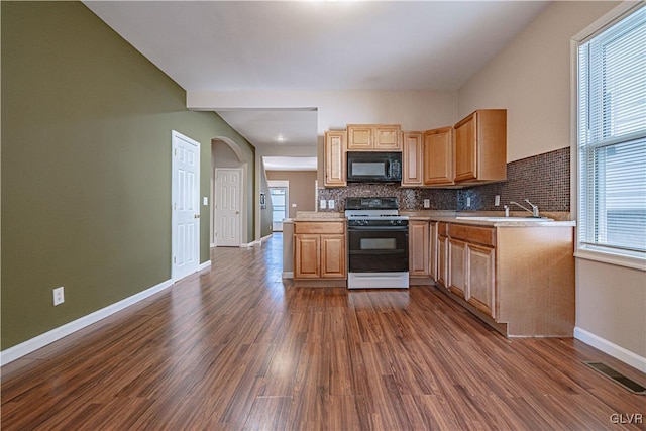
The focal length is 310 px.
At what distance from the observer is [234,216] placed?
304 inches

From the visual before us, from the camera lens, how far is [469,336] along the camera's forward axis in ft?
7.66

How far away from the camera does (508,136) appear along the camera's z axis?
10.3 ft

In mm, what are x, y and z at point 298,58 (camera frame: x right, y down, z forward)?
(-270, -1717, 3408)

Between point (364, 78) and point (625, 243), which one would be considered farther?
point (364, 78)

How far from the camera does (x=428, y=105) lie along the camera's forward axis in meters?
4.38

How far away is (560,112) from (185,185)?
14.1 feet

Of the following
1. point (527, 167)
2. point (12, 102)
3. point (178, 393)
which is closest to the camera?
point (178, 393)

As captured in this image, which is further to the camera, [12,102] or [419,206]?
[419,206]

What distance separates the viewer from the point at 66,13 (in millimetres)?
2371

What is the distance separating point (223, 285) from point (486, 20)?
12.8 feet

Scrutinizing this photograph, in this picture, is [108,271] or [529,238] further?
[108,271]

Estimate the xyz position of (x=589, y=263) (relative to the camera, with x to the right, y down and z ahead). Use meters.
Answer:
(1.85, 0.34, 2.16)

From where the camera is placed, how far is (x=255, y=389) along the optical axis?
163 cm

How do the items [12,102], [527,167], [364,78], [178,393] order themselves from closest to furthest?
[178,393], [12,102], [527,167], [364,78]

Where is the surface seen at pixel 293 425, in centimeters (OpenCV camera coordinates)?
(-13, 91, 135)

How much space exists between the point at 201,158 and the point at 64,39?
260cm

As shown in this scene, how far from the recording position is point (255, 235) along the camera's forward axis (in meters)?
8.41

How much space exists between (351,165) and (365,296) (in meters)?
1.65

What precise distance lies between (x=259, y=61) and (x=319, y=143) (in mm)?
1293

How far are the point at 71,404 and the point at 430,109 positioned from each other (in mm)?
4630

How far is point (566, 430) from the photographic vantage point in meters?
1.32

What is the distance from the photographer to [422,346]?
2.14 meters
